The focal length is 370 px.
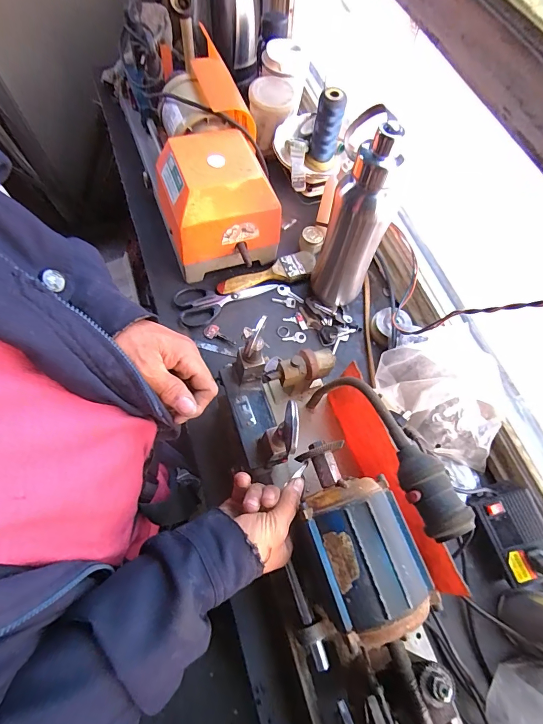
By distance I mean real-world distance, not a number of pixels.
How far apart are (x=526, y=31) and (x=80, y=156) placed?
3.696 ft

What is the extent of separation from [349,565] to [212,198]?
45.1cm

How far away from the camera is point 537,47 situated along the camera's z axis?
32.5 cm

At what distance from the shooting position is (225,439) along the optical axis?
517mm

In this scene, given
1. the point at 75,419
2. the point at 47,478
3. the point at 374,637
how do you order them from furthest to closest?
the point at 374,637
the point at 75,419
the point at 47,478

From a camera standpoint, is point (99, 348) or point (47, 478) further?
point (99, 348)

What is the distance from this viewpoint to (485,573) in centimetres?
48.5

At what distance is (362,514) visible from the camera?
343mm

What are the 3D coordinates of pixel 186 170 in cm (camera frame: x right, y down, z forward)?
(-11.2, -25.1, 48.1)

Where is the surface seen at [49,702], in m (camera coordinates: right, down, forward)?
(-0.140, 0.215, 0.235)

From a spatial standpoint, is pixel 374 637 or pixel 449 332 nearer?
pixel 374 637

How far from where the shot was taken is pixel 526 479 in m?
0.484

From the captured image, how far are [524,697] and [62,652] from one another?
0.465 meters

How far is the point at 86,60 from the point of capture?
35.40 inches

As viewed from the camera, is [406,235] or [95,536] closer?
[95,536]

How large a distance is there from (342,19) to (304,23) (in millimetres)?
159

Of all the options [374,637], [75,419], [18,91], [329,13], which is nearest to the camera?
[75,419]

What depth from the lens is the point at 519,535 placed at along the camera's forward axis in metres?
0.456

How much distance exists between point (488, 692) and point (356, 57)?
0.909m

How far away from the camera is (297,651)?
39.6 cm

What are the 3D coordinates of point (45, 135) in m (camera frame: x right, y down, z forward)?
(-0.640, -0.641, 1.033)

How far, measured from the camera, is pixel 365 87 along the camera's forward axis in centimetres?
64.8

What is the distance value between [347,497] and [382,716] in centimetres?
18.6
